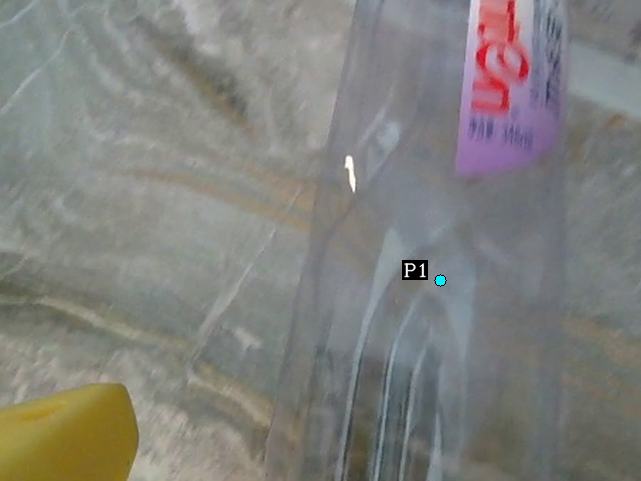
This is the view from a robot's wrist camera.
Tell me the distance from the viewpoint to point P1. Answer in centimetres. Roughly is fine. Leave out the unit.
15
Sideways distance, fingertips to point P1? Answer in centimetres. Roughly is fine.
1 right
